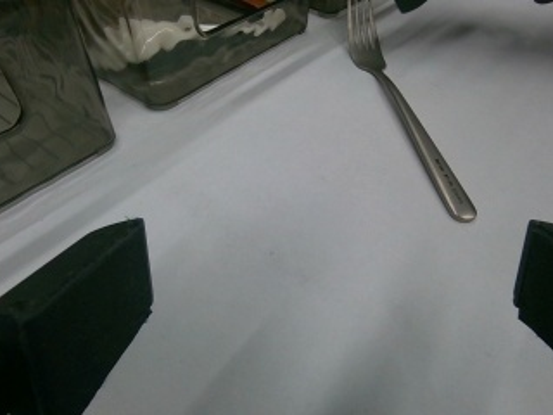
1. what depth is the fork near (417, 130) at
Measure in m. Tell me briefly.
I'd estimate 0.21 m.
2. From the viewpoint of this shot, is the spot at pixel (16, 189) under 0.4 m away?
yes
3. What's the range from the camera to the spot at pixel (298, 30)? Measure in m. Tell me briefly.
Estimated at 0.28 m.
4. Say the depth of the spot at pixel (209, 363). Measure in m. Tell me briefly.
Looks like 0.13 m.
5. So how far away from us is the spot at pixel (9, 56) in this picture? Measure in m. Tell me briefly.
Looks like 0.14 m.
